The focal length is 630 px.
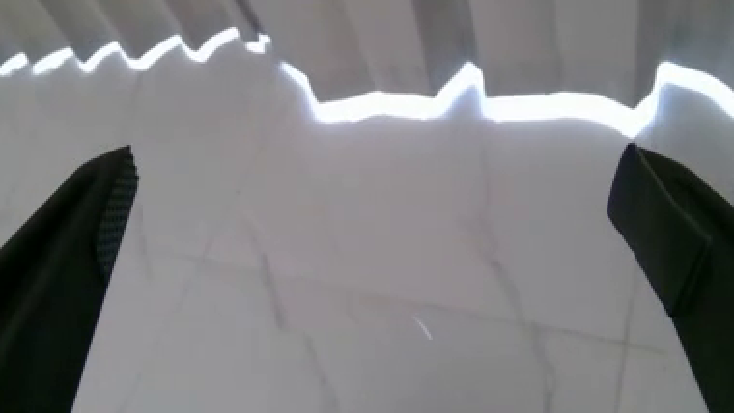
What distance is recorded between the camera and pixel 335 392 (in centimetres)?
100.7

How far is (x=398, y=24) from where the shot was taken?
1.235 meters

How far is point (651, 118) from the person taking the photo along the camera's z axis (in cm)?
112.6

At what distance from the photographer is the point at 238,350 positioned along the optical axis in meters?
1.091

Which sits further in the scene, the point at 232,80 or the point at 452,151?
the point at 232,80

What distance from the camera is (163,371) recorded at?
1.105 metres

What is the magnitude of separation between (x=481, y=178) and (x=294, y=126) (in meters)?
0.435

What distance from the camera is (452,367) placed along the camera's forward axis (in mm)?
982

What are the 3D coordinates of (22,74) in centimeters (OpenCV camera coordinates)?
(-103.2, -39.5, 178.4)

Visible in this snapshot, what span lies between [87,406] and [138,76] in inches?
34.62

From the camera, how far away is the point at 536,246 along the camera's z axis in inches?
41.58

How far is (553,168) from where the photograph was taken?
44.32 inches

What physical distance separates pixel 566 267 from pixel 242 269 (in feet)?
1.889

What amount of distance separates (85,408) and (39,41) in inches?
46.72

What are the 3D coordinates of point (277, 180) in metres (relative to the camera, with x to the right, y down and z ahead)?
(-0.188, -0.054, 1.285)

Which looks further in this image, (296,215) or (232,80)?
(232,80)

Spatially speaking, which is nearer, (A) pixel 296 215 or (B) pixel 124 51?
(A) pixel 296 215

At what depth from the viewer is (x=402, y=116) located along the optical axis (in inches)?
50.75

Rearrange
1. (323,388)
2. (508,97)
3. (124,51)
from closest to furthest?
(323,388)
(508,97)
(124,51)

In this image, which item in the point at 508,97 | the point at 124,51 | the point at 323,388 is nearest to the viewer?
the point at 323,388

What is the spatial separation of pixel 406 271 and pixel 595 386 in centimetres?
34.1

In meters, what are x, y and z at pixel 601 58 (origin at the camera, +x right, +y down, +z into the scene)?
(0.417, -0.266, 1.145)

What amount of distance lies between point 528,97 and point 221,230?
2.156ft
